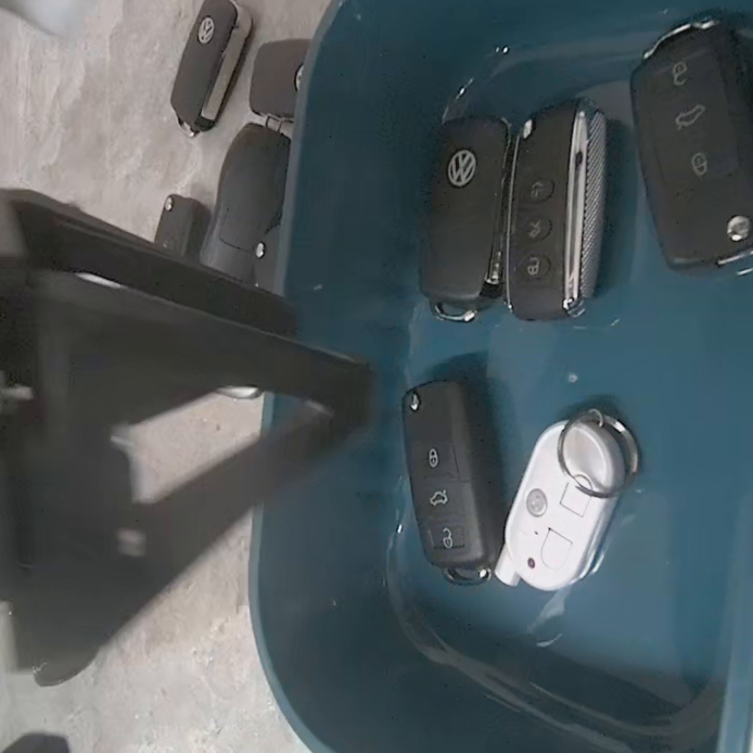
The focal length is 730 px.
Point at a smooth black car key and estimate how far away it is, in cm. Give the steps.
Pixel: (561, 154)
Edge pixels: (509, 208), (603, 212)
Size in pixels = √((603 - 509)² + (212 - 208)²) = 94 px
Actual size ≈ 3.1 cm
Distance from the camera = focal length × actual size / size in pixels = 730 × 3.1 / 94 = 24.1 cm
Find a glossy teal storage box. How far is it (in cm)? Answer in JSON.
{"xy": [547, 724], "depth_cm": 24.6}
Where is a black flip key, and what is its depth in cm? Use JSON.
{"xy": [474, 150], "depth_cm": 26.0}
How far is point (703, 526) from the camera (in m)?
0.22
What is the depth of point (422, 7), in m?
0.25
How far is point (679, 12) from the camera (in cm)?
22.8
